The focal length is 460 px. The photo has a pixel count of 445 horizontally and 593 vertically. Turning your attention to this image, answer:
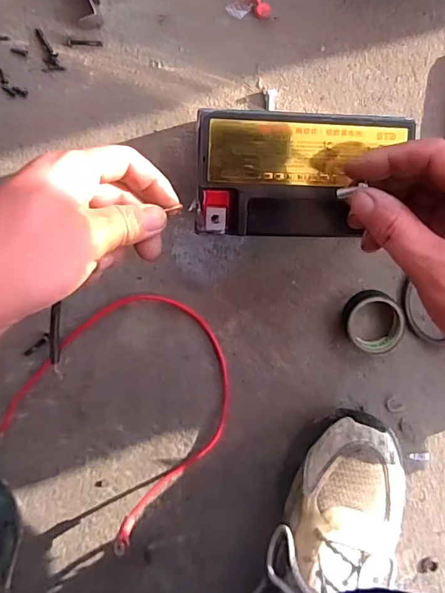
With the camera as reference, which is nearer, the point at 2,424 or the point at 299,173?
the point at 299,173

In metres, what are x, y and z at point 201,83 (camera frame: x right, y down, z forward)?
(-0.017, -0.173, 0.350)

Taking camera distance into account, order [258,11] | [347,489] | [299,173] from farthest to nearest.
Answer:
1. [347,489]
2. [258,11]
3. [299,173]

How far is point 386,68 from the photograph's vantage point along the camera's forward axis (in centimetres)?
34.3

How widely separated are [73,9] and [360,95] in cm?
23.9

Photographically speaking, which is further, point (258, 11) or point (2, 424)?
point (2, 424)

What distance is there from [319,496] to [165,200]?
0.266m

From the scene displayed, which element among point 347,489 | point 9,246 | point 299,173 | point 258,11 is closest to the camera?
point 9,246

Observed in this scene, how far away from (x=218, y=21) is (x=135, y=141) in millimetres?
118

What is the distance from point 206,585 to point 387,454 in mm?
203

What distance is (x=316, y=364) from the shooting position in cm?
42.5

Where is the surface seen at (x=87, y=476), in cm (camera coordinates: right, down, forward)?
(-10.9, 14.1, 45.2)

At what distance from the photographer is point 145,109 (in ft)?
1.170

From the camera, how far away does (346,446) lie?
0.398 meters

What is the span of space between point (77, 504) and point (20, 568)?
65 millimetres

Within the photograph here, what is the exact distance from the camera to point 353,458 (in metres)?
0.399

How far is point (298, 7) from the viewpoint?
326 millimetres

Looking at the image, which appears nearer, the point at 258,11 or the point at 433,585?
the point at 258,11

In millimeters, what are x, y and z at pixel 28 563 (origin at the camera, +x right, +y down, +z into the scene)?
(-156, 208, 468)

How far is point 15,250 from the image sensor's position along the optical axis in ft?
0.701

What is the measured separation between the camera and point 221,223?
298mm

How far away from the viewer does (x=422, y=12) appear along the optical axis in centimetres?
32.6

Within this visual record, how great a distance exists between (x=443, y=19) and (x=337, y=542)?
1.387 feet
